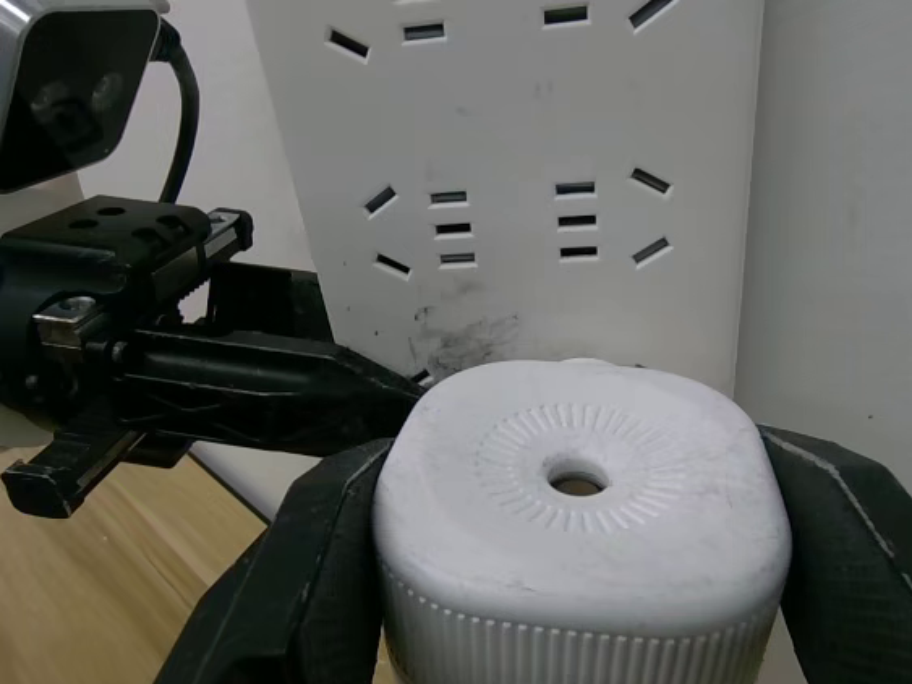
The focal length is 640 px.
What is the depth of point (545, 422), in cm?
9.8
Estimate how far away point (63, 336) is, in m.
0.12
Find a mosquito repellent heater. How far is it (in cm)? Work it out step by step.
Pixel: (574, 535)
Endpoints: (385, 586), (791, 536)
Apparent span = sqrt((791 - 385)**2 + (586 - 536)**2) = 409 px
Actual span ~ 5.1 cm
Distance = focal length * actual span / apparent span = 640 * 5.1 / 409 = 8.0 cm
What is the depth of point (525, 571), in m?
0.07
